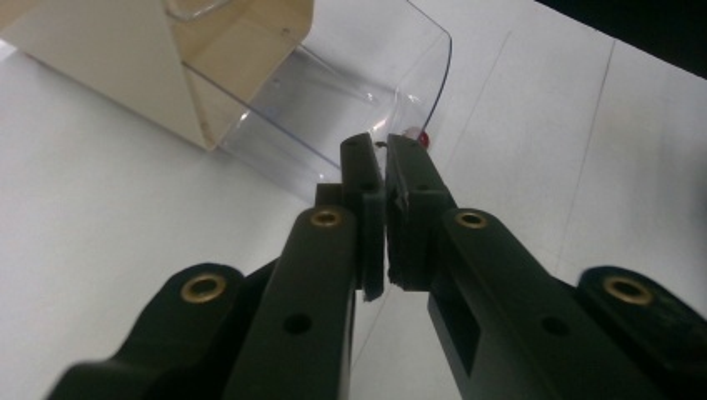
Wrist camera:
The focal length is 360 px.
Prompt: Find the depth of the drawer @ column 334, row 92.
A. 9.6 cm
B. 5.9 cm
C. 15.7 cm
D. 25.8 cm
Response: D.

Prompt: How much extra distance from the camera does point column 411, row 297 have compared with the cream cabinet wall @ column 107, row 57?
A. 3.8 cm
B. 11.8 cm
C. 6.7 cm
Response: A.

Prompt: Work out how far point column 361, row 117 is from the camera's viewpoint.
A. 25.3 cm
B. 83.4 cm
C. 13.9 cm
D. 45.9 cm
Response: A.

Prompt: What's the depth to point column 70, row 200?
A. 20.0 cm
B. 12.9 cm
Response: A.

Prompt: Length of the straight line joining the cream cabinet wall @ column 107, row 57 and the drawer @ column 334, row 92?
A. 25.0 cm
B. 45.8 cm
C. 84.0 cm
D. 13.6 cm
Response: D.

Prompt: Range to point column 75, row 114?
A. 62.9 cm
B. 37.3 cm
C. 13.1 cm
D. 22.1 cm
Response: D.

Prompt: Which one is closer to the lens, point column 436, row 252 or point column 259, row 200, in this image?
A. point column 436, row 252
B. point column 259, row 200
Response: A.

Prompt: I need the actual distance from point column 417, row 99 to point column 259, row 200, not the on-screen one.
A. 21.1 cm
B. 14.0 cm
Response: B.

